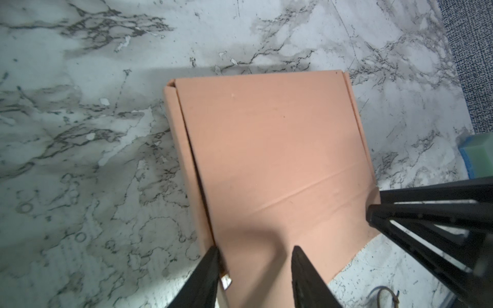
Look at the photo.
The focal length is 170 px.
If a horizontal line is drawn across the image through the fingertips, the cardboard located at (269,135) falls above it.
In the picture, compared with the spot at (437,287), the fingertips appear higher.
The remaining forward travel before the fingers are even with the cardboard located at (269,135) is 1.4 inches.
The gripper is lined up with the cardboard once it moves 0.4 inches right and 2.0 inches up.
